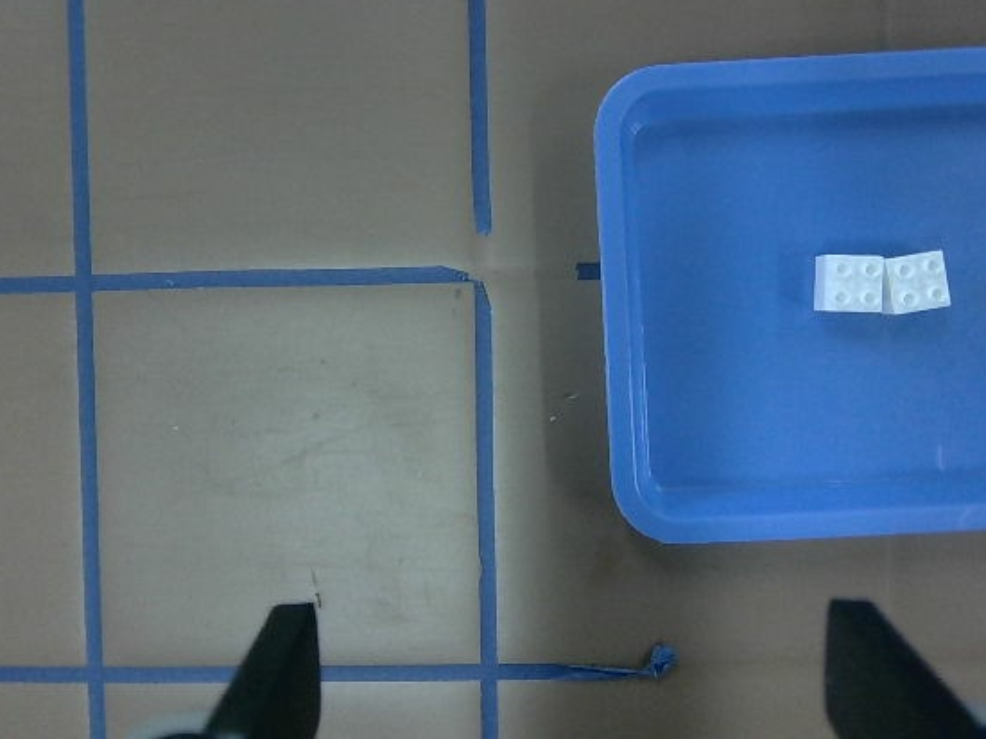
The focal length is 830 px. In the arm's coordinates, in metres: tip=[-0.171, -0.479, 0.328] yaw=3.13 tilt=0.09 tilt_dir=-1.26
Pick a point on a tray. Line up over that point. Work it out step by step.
Tray: at (771, 417)
Going straight down, the gripper lands at: (549, 394)
Error right in the image: about 0.131 m
Error up in the image: about -0.013 m
Image right, in the arm's axes = (cos(yaw), sin(yaw)) = (cos(3.13), sin(3.13)) = (-1.000, 0.012)
Image up, in the arm's axes = (-sin(yaw), cos(yaw)) = (-0.012, -1.000)
Move = error right * image right + error up * image up = 0.131 * (-1.000, 0.012) + (-0.013) * (-0.012, -1.000) = (-0.131, 0.015) m
Target = tip + move = (-0.171, -0.479) + (-0.131, 0.015) = (-0.302, -0.464) m
Length of the move = sqrt((-0.131)^2 + 0.015^2) = 0.132 m
Lined up already (within 0.02 m)? 0.132 >= 0.02, so no
